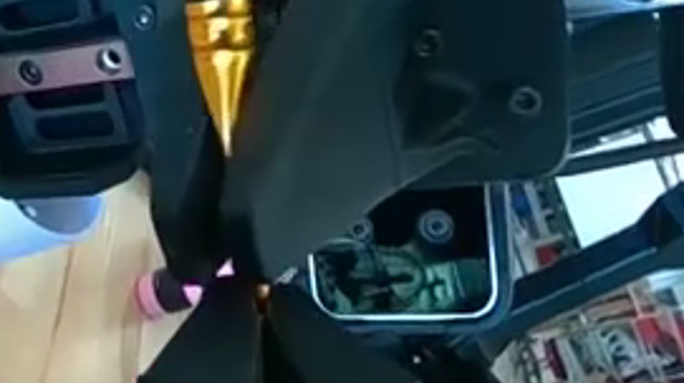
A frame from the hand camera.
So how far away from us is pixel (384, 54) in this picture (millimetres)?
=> 116 millimetres
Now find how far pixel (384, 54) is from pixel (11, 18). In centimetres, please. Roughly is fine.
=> 10 centimetres
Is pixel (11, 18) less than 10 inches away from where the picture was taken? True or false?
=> true
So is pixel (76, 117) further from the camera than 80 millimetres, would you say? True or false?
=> true
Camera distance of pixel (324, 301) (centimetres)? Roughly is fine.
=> 20 centimetres
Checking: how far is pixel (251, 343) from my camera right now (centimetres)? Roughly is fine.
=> 9 centimetres
